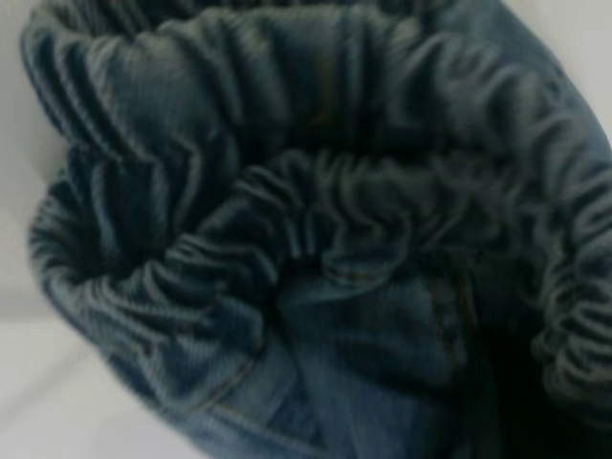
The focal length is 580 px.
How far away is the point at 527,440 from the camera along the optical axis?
0.084 m

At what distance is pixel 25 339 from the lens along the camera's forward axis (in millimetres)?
128

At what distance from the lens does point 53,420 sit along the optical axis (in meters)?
0.136

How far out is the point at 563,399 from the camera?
0.324ft

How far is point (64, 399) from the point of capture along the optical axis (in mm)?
136

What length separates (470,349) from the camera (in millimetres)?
117

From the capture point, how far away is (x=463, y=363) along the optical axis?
0.379ft
